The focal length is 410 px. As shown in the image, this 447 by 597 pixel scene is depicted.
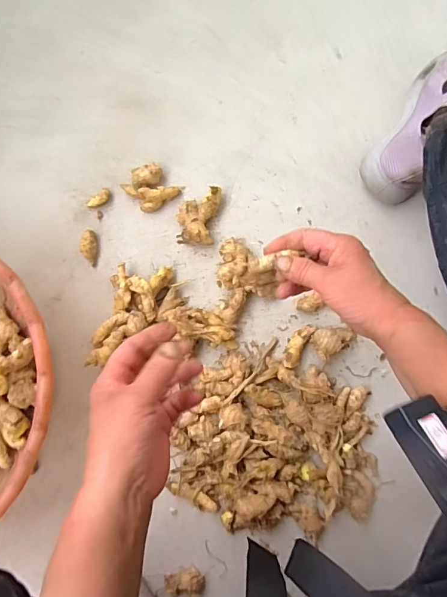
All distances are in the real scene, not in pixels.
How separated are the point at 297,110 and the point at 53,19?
397 millimetres

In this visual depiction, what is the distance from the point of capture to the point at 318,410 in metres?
0.523

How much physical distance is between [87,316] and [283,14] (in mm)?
548

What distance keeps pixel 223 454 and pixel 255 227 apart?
0.308 metres

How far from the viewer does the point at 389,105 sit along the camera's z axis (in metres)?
0.617

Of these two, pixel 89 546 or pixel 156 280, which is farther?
pixel 156 280

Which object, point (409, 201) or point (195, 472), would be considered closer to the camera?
point (195, 472)

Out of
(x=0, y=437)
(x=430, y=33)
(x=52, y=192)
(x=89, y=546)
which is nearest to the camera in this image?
(x=89, y=546)

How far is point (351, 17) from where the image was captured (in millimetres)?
639

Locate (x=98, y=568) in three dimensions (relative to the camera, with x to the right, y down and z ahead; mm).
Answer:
(-71, 153, 236)

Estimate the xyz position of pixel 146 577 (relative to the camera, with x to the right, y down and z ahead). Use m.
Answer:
(-0.095, 0.341, 0.509)

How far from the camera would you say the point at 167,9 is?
62.9cm

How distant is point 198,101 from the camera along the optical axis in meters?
0.600

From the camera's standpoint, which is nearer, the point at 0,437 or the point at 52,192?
the point at 0,437

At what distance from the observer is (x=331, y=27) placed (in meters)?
0.634

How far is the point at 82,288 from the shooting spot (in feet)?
1.825

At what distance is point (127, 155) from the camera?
0.583 meters

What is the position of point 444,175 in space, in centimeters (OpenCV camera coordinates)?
(25.7, -14.4, 48.8)

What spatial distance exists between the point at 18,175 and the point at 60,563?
0.509 metres

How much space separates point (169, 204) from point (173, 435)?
31.2 cm

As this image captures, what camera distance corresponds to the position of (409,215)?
23.37 inches

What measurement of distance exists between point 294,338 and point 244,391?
0.319ft

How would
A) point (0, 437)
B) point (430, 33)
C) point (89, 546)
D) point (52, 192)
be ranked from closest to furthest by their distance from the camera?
point (89, 546)
point (0, 437)
point (52, 192)
point (430, 33)
